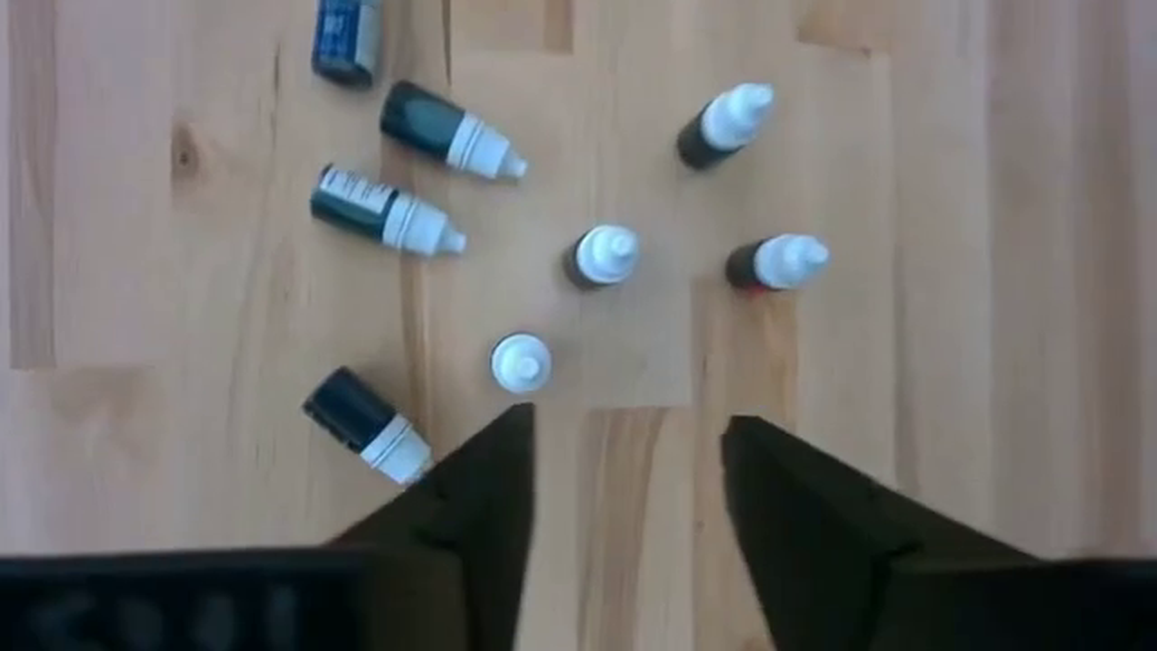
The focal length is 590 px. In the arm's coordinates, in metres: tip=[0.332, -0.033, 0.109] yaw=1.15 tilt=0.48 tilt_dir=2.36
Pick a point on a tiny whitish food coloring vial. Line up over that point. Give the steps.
Tiny whitish food coloring vial: at (367, 425)
Spot straight below the gripper: (561, 411)
Error right in the image ≈ -0.062 m
Error up in the image ≈ -0.003 m
Image right, in the arm's axes = (cos(yaw), sin(yaw)) = (cos(1.15), sin(1.15)) = (0.408, 0.913)
Image up, in the arm's axes = (-sin(yaw), cos(yaw)) = (-0.913, 0.408)
Move = error right * image right + error up * image up = -0.062 * (0.408, 0.913) + (-0.003) * (-0.913, 0.408) = (-0.023, -0.058) m
New position = tip + move = (0.332, -0.033) + (-0.023, -0.058) = (0.309, -0.091) m
Length of the move = sqrt((-0.023)^2 + (-0.058)^2) = 0.062 m
Lined up already (within 0.02 m)? 0.062 >= 0.02, so no
